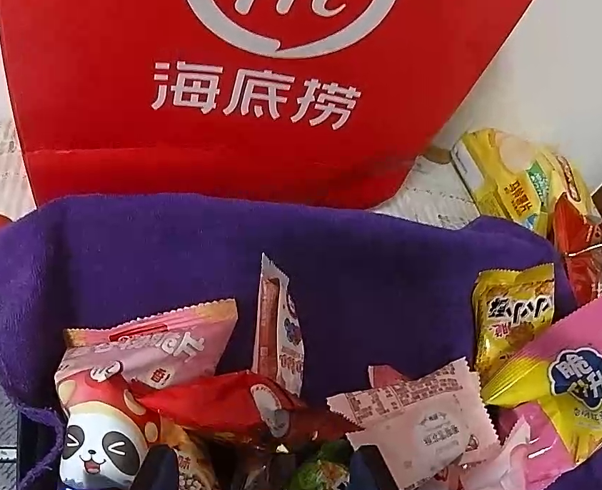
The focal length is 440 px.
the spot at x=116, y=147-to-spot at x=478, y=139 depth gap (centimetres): 15.0
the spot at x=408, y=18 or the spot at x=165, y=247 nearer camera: spot at x=408, y=18
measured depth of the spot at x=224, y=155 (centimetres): 22.2
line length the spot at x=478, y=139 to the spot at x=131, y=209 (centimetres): 28.8
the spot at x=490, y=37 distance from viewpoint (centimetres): 18.4
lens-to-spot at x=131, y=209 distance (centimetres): 20.1
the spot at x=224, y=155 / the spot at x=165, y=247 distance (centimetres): 5.6
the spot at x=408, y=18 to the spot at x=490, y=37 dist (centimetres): 4.6
